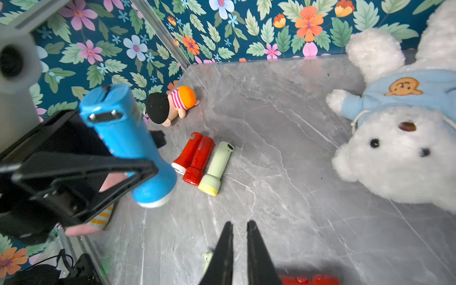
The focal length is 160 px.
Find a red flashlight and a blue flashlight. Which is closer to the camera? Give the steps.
Red flashlight: at (193, 173), depth ≈ 39.1 cm
Blue flashlight: at (111, 114), depth ≈ 11.2 cm
Comparison: 11.2 < 39.1
Closer: blue flashlight
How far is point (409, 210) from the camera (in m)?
0.234
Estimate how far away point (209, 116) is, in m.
0.534
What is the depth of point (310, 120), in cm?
37.2
